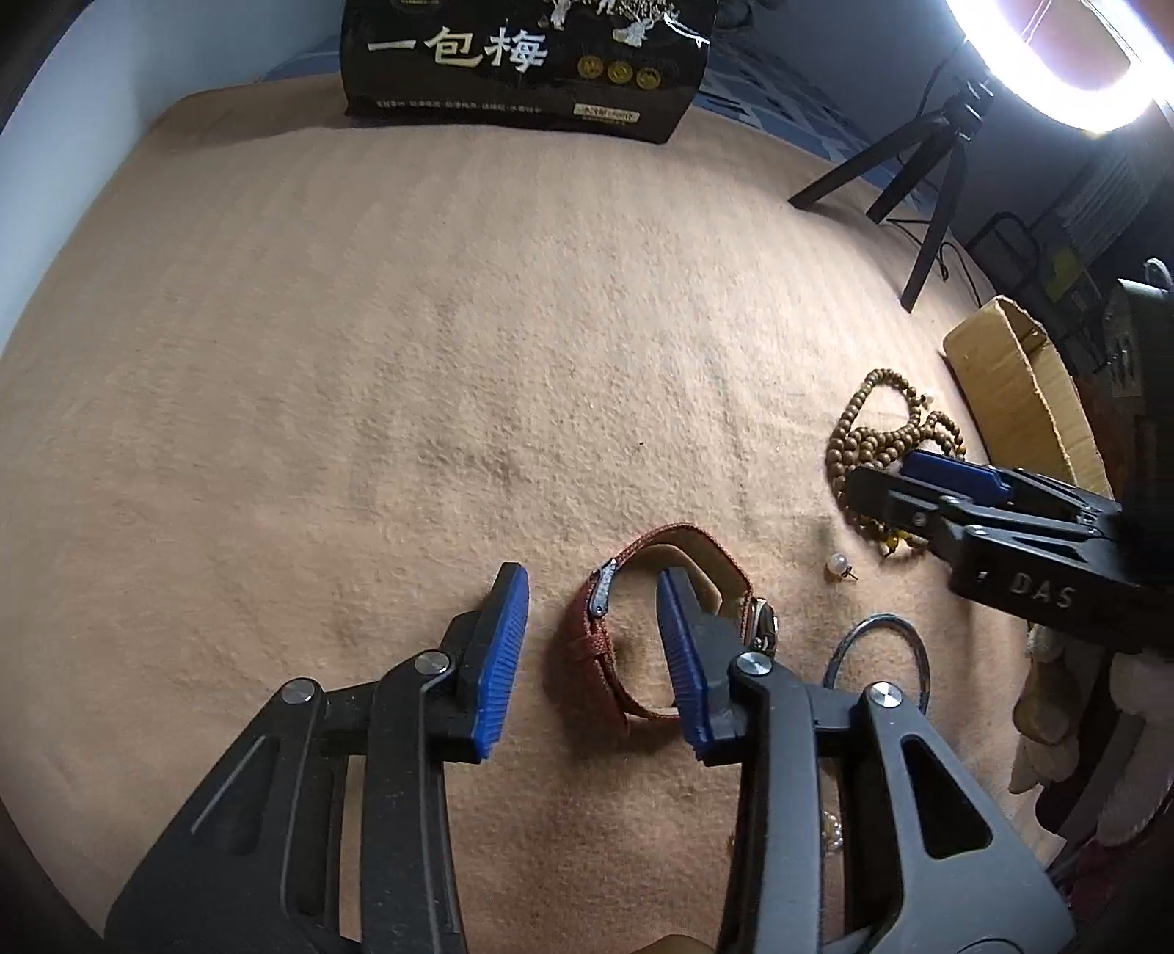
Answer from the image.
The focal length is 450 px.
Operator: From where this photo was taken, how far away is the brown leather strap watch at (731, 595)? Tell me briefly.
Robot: I'd estimate 12.5 centimeters.
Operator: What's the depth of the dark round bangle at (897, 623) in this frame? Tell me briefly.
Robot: Roughly 14.7 centimeters from the viewpoint.
